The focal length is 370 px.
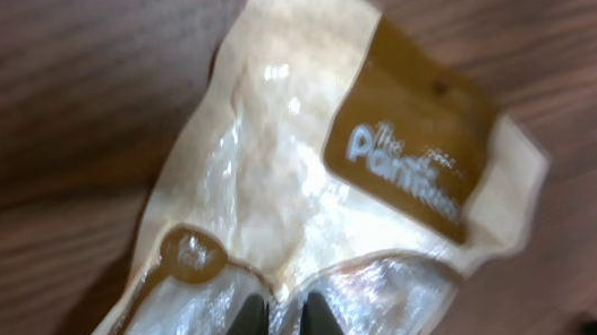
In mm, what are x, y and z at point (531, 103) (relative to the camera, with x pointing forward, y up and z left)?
(181, 30, -111)

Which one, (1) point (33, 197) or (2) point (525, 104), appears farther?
(2) point (525, 104)

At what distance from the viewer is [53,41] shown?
0.107m

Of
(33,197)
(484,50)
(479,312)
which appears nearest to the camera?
(33,197)

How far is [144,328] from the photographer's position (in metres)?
0.123

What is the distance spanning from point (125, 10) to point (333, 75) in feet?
0.226

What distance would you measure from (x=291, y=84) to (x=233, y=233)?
0.175ft

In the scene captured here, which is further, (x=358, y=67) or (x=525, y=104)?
(x=525, y=104)

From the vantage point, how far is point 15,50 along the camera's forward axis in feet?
0.340

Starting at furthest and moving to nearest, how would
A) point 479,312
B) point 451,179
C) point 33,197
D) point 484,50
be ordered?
1. point 479,312
2. point 484,50
3. point 451,179
4. point 33,197

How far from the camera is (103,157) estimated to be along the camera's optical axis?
0.117m

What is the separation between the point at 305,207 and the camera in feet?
0.401

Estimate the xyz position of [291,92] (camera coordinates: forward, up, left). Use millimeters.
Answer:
(122, 25, 2)

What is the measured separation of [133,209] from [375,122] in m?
0.089

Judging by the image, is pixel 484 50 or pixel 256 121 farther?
pixel 484 50

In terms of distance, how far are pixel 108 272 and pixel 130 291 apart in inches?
0.42

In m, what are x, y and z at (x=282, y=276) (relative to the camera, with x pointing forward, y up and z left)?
(0.122, -0.037, 0.005)

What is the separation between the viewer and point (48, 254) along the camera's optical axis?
11.6 cm

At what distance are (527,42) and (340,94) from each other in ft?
0.346

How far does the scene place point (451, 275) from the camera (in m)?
0.141

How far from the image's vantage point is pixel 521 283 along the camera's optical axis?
203 millimetres

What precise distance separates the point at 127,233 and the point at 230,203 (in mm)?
38

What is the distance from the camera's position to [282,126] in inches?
4.75
